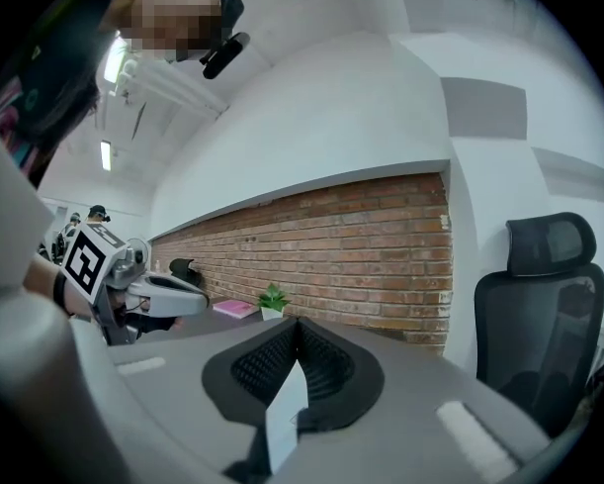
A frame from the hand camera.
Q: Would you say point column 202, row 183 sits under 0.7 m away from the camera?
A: no
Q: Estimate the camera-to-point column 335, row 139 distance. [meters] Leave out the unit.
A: 0.600
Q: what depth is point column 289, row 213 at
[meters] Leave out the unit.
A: 0.852
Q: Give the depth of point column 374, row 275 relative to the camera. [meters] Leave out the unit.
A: 0.598
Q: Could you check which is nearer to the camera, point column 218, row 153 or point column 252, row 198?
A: point column 252, row 198
